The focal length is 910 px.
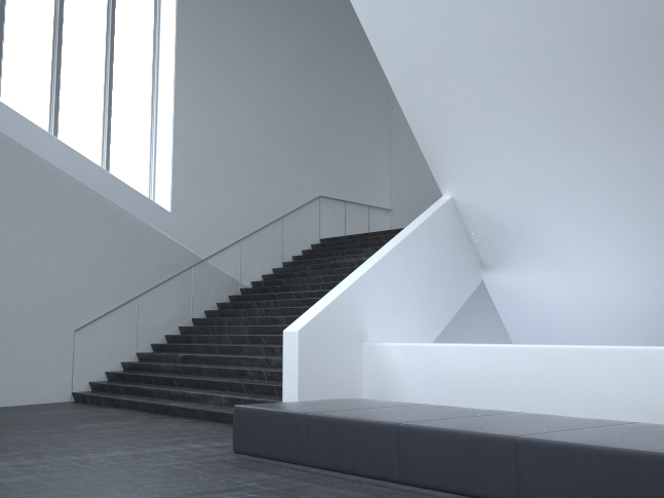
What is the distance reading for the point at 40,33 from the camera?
1730 cm

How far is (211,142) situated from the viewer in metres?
20.1

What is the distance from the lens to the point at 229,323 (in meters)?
18.3

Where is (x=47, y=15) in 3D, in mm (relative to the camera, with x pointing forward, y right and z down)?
(17453, -5495, -4503)

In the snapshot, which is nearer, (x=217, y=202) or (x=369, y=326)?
(x=369, y=326)

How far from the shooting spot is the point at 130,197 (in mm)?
18161

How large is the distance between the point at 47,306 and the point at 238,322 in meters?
3.61

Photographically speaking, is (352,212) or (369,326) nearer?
(369,326)

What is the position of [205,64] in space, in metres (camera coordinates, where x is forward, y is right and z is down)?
(20.08, -2.81, -4.11)

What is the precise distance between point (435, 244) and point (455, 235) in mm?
1044

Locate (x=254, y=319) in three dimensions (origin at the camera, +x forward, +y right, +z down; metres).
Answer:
(17.53, -1.49, 1.34)

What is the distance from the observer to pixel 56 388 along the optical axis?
16578mm

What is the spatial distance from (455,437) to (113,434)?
6168mm

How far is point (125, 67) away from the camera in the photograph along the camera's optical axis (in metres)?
19.0

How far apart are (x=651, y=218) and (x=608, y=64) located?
9.79 feet

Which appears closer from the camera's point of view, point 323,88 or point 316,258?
point 316,258

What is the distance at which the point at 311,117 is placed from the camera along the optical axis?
2317 centimetres

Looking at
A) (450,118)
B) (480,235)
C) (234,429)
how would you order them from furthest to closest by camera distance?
(480,235)
(450,118)
(234,429)

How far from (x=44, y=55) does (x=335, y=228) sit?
907 cm

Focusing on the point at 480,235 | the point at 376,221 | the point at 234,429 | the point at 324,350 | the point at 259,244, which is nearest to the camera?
the point at 234,429

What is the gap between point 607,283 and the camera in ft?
50.9

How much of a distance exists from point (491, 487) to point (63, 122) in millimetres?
13682

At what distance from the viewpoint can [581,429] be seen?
6459mm
